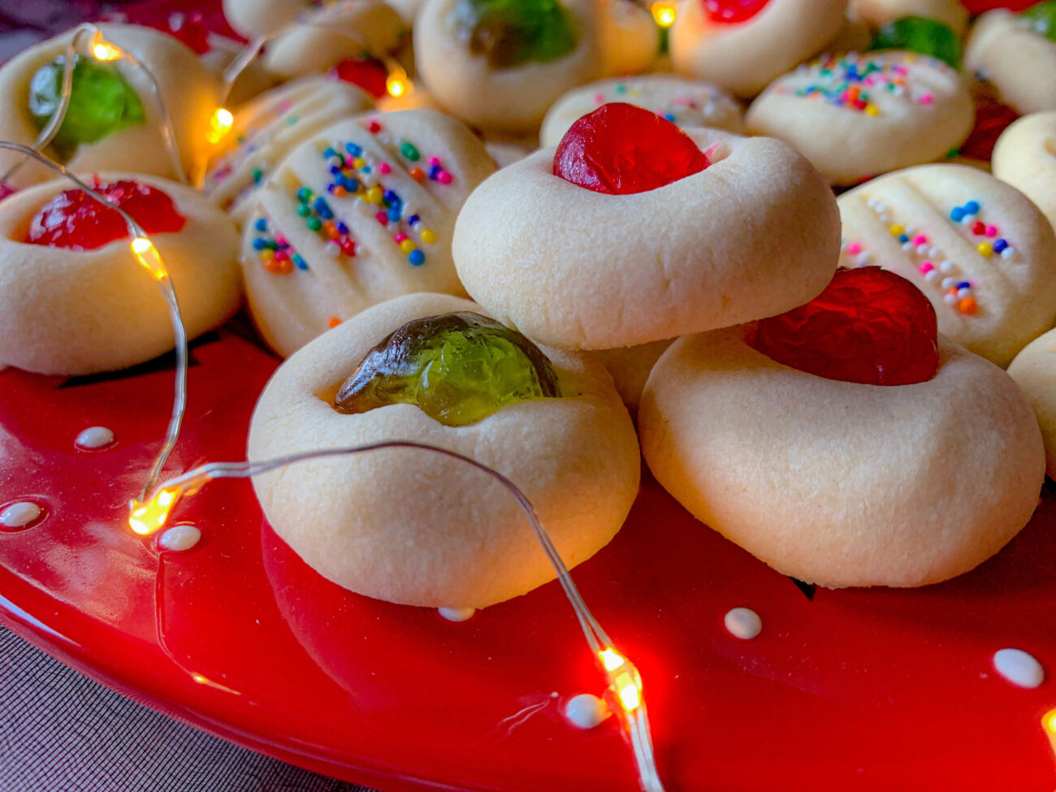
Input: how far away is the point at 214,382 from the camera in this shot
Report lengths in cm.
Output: I'd estimate 15 centimeters.
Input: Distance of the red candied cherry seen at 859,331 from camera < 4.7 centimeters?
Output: nope
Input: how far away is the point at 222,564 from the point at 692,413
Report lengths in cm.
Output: I get 5 centimeters.
